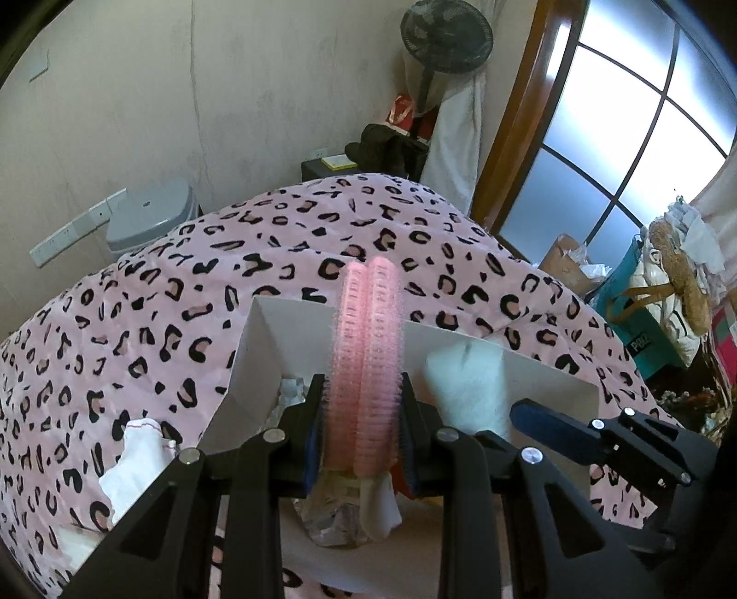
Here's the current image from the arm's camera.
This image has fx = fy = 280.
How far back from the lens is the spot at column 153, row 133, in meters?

0.611 m or so.

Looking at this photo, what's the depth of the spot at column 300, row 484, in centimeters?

That's 6.5 cm.

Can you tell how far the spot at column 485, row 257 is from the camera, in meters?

0.384 m, roughly.

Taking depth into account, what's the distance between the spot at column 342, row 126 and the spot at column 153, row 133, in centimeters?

Around 78.7 cm, point to point.

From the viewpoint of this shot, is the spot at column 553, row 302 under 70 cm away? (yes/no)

Yes

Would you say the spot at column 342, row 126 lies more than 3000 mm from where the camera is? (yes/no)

No

